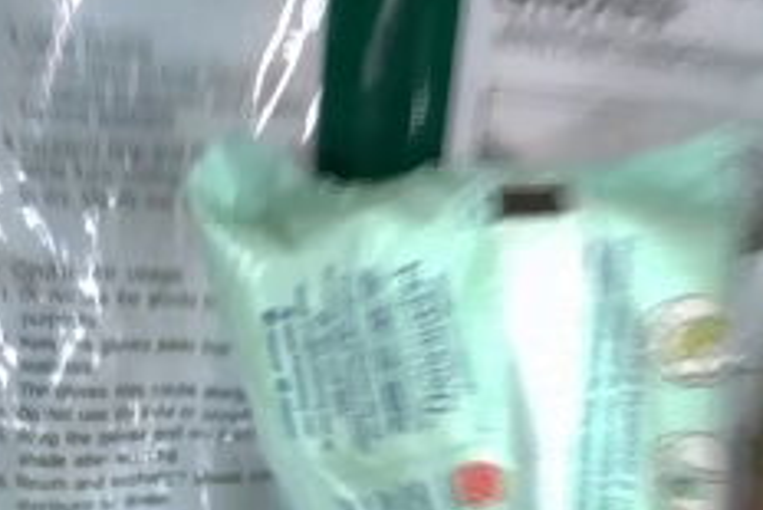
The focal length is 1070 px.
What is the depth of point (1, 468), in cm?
16.3
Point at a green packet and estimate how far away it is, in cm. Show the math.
Location: (475, 310)
Endpoints: (281, 506), (725, 506)
Size in pixels = 725 - 281 = 444 px
Actual size ≈ 6.1 cm
Distance = focal length · actual size / size in pixels = 1070 · 6.1 / 444 = 14.7 cm
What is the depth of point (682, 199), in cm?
15.0
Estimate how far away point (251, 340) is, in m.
0.137
